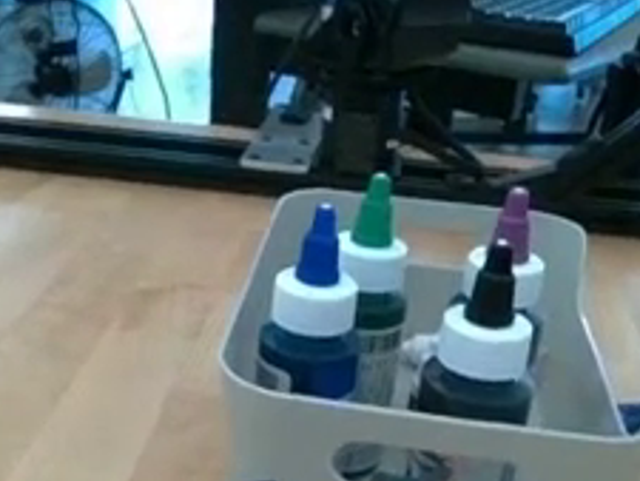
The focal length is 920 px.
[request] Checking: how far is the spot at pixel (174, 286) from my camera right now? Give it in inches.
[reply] 20.6
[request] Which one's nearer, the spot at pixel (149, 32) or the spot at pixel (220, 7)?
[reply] spot at pixel (220, 7)
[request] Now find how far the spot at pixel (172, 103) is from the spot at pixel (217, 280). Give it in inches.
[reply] 114.4
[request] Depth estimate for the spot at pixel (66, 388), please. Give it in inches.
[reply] 16.1
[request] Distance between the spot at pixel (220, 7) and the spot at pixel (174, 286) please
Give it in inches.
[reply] 25.2
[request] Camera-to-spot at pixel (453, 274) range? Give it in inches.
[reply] 16.5
